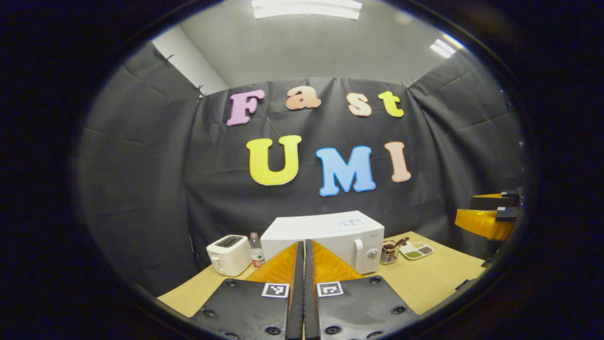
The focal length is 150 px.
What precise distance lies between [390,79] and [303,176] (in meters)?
2.599

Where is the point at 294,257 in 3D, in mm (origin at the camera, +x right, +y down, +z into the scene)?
(-6, 81, 110)

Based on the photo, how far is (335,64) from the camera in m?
1.774

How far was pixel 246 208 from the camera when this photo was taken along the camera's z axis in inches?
33.60

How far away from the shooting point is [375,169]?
91.7 cm

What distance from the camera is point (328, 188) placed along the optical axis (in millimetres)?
901

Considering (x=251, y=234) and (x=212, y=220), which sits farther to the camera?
(x=212, y=220)

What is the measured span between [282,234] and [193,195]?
29.15 inches

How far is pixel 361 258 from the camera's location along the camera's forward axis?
1.422 feet

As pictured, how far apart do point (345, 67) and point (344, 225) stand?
2586mm

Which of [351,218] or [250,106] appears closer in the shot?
[351,218]

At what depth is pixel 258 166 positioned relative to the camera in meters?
0.896

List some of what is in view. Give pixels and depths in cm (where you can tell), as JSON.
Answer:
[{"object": "white toaster", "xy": [230, 255], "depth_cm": 49.9}, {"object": "wooden table", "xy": [433, 278]}, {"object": "water bottle", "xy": [256, 255]}, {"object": "spice dish", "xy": [415, 250], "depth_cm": 51.9}, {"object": "metal utensil holder", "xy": [389, 255], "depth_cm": 50.3}, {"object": "white microwave", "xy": [330, 226], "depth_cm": 54.7}]

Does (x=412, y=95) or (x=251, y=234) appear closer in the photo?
(x=251, y=234)

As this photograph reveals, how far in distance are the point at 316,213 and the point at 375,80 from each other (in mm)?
1390

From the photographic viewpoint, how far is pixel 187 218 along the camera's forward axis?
75.9 centimetres

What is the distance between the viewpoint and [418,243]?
1.867 feet

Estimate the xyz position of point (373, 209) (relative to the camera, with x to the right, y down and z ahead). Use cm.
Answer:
(45.7, 26.4, 87.5)
